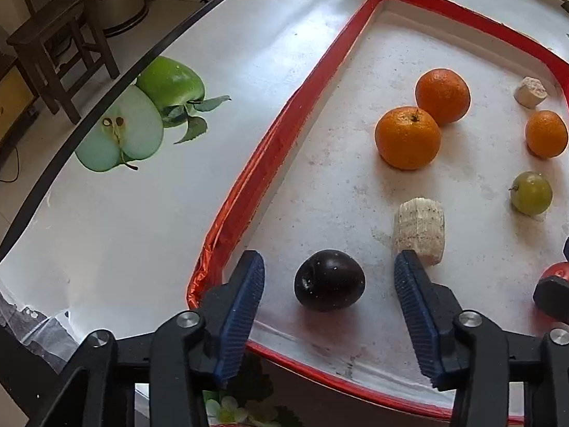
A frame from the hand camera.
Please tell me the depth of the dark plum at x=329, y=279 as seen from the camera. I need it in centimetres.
11.6 centimetres
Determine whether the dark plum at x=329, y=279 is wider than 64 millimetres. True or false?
False
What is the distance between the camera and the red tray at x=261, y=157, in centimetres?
13.6 centimetres
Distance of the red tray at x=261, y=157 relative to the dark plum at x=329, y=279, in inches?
2.3 inches
